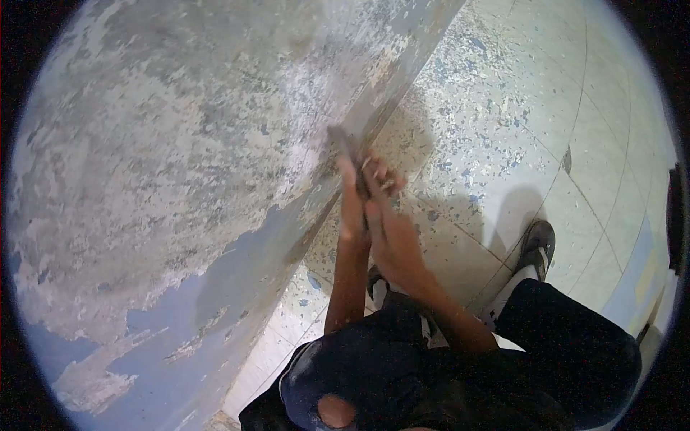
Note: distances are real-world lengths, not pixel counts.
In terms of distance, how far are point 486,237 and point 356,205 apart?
35.7 centimetres

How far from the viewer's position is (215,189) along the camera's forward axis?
149 mm

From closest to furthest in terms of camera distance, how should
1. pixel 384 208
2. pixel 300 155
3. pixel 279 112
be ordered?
pixel 279 112
pixel 300 155
pixel 384 208

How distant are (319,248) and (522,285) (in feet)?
1.629

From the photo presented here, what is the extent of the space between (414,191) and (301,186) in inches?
10.68

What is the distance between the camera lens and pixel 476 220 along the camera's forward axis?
1.452 ft

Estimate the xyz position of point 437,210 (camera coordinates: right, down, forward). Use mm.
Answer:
(203, -20, 461)

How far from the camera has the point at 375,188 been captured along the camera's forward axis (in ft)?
0.936

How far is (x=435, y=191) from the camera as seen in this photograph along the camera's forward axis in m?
0.456

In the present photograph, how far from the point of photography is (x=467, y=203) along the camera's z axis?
0.440m

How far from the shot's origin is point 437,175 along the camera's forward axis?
0.449 m

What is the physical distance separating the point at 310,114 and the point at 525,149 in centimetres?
48.9

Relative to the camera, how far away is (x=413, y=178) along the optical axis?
1.528 ft

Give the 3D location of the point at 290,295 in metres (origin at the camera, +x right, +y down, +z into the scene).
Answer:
(-0.164, 0.221, 0.610)

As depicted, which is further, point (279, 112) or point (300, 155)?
point (300, 155)

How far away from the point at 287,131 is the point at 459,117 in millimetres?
405

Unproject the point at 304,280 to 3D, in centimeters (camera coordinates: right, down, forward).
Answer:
(-11.4, 16.6, 58.6)

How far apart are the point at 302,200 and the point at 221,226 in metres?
0.166

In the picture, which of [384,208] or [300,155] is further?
[384,208]

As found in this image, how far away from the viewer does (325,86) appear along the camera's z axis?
19.0 cm

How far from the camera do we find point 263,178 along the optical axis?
0.203 meters

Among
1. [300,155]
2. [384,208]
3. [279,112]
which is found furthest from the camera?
[384,208]
